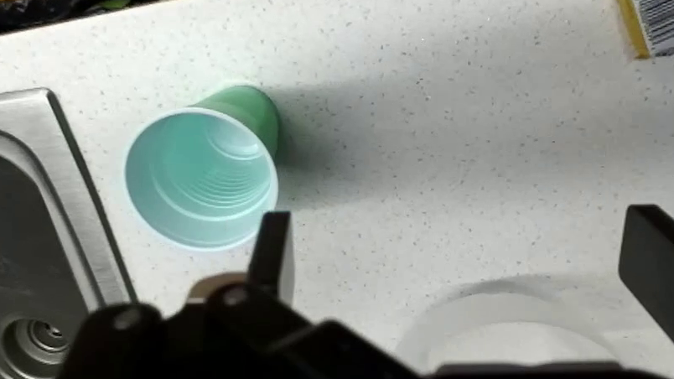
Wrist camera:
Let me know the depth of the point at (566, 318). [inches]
19.8 in

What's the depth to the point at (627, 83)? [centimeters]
43.3 cm

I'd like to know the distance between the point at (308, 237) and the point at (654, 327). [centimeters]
29.8 cm

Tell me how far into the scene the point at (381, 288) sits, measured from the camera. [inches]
20.4 in

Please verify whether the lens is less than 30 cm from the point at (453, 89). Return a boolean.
false

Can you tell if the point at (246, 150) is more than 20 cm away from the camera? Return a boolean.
true

